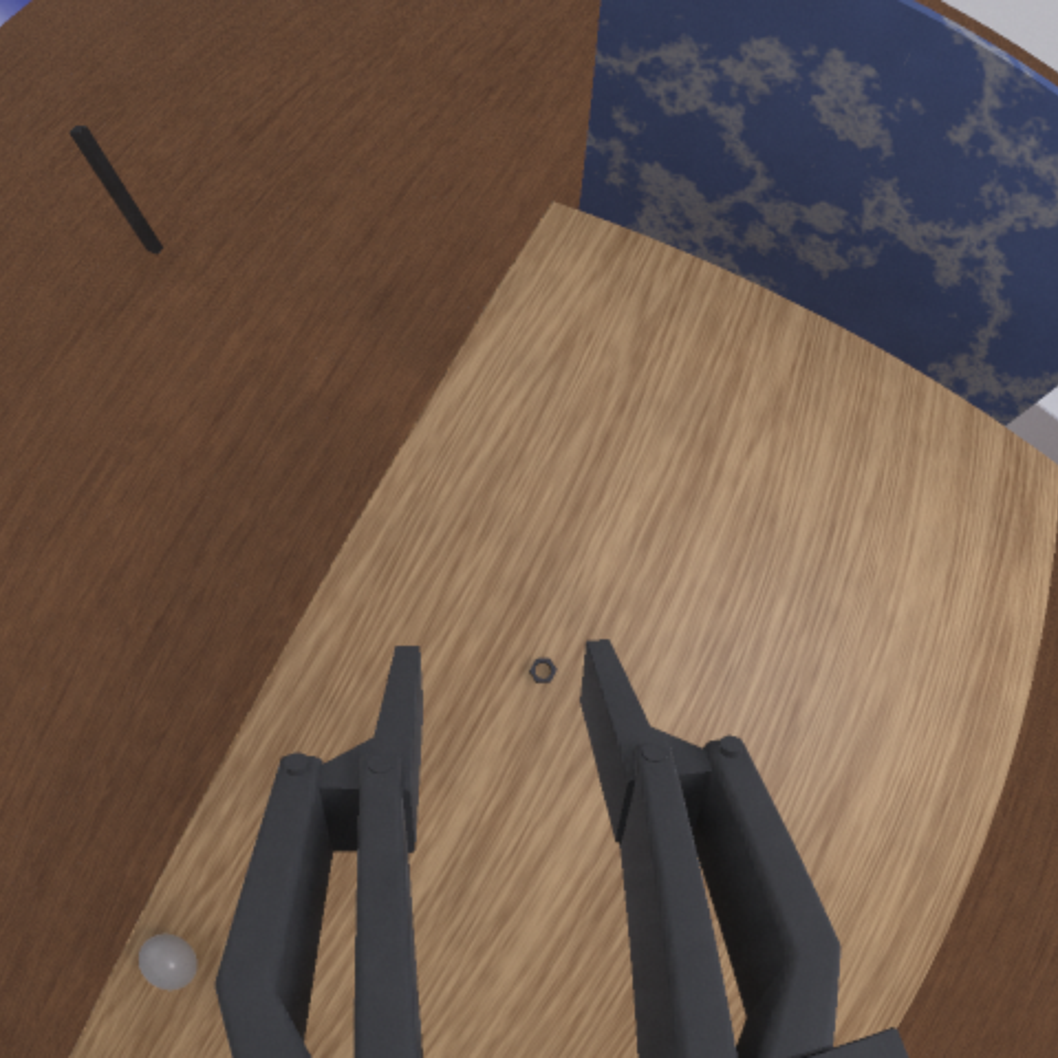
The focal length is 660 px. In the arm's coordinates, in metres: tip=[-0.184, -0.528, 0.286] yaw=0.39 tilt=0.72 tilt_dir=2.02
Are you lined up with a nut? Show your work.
Nut: at (536, 675)
Going straight down, the gripper lands at: (497, 709)
Error right in the picture ≈ 0.026 m
Error up in the picture ≈ 0.021 m
Picture right, in the arm's axes = (cos(yaw), sin(yaw)) = (cos(0.39), sin(0.39)) = (0.925, 0.380)
Picture up, in the arm's axes = (-sin(yaw), cos(yaw)) = (-0.380, 0.925)
Move = error right × picture right + error up × picture up = 0.026 × (0.925, 0.380) + 0.021 × (-0.380, 0.925) = (0.016, 0.029) m
New position = tip + move = (-0.184, -0.528) + (0.016, 0.029) = (-0.168, -0.499) m
Length of the move = √(0.016² + 0.029²) = 0.033 m
Lined up (within 0.02 m)? 0.033 ≥ 0.02, so no
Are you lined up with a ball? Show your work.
Ball: at (168, 962)
Going straight down, the gripper lands at: (497, 709)
Error right in the picture ≈ -0.221 m
Error up in the picture ≈ -0.184 m
Picture right, in the arm's axes = (cos(yaw), sin(yaw)) = (cos(0.39), sin(0.39)) = (0.925, 0.380)
Picture up, in the arm's axes = (-sin(yaw), cos(yaw)) = (-0.380, 0.925)
Move = error right × picture right + error up × picture up = -0.221 × (0.925, 0.380) + (-0.184) × (-0.380, 0.925) = (-0.135, -0.254) m
New position = tip + move = (-0.184, -0.528) + (-0.135, -0.254) = (-0.319, -0.782) m
Length of the move = √((-0.135)² + (-0.254)²) = 0.288 m
Lined up (within 0.02 m)? 0.288 ≥ 0.02, so no
